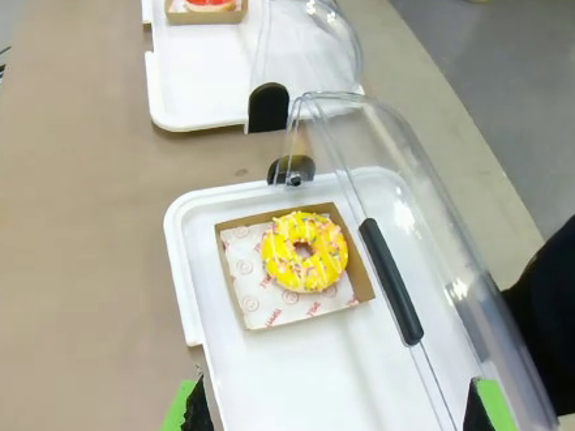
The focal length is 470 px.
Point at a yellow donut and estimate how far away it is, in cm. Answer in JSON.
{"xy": [310, 274], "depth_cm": 49.3}
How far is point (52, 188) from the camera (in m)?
0.519
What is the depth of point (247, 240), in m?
0.520
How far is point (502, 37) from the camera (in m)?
2.698
